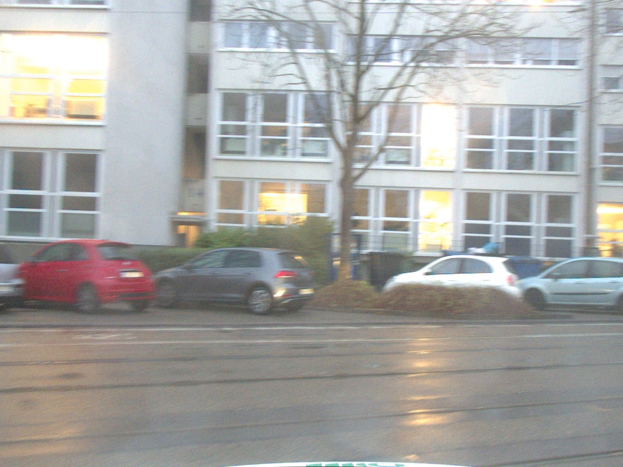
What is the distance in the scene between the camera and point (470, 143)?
94.6 ft

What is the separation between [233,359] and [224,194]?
21.9 metres

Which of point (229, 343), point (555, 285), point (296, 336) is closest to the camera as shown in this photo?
point (229, 343)

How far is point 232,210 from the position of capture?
27572mm

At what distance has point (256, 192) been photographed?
2745 cm

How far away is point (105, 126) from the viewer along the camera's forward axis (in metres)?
20.8

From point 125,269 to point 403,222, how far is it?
56.8ft

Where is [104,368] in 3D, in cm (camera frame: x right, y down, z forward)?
(-231, 144, 710)

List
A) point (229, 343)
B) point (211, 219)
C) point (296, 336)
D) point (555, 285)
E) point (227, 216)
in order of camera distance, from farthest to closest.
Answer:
point (227, 216) → point (211, 219) → point (555, 285) → point (296, 336) → point (229, 343)

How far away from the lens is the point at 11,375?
266 inches

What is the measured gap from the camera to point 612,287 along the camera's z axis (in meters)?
17.7

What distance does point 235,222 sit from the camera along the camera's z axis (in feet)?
101

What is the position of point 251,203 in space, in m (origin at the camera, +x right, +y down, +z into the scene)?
(-3.14, -1.49, 32.91)

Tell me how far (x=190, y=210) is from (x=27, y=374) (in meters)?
22.1

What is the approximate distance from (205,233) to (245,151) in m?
4.76

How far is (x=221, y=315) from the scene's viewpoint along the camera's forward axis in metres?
13.4

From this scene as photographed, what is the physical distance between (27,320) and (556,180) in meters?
23.4

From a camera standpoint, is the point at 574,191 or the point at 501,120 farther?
the point at 501,120

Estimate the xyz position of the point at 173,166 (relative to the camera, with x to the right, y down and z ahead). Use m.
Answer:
(-5.93, -2.74, 27.15)

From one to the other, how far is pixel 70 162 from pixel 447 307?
1692 cm

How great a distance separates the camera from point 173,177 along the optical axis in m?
27.2

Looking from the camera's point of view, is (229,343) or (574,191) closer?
(229,343)

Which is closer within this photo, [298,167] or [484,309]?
[484,309]
